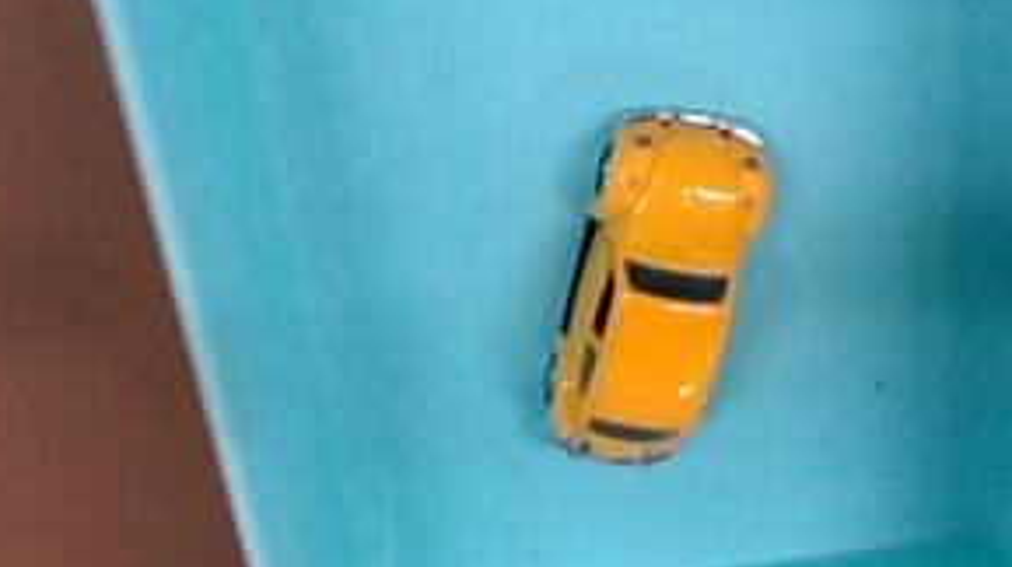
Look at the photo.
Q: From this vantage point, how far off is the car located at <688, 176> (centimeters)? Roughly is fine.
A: roughly 38 centimeters
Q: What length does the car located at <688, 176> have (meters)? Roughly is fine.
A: roughly 0.11 meters
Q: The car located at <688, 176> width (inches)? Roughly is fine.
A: roughly 2 inches
